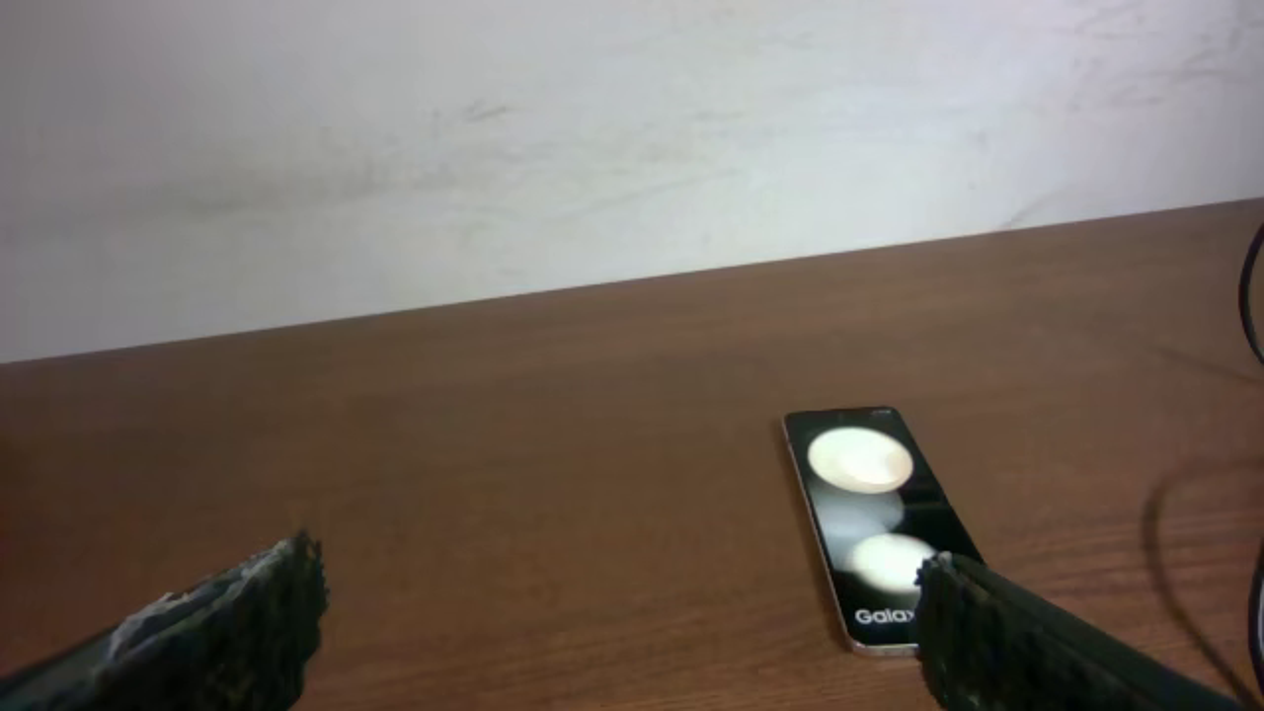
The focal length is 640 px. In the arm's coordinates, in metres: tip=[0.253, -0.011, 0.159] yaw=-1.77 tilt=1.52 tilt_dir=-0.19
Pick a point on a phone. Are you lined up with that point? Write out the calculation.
Phone: at (879, 510)
Spot straight below the gripper: below the image
Gap right in the image ≈ 0.109 m
Gap up in the image ≈ 0.182 m
Image right, in the arm's axes = (cos(yaw), sin(yaw)) = (cos(-1.77), sin(-1.77)) = (-0.198, -0.980)
Image up, in the arm's axes = (-sin(yaw), cos(yaw)) = (0.980, -0.198)
Move = gap right * image right + gap up * image up = 0.109 * (-0.198, -0.980) + 0.182 * (0.980, -0.198) = (0.157, -0.143) m
Goal = tip + move = (0.253, -0.011) + (0.157, -0.143) = (0.410, -0.154) m
Distance to move = sqrt(0.157^2 + (-0.143)^2) = 0.212 m
Lined up (within 0.02 m)? 0.212 >= 0.02, so no
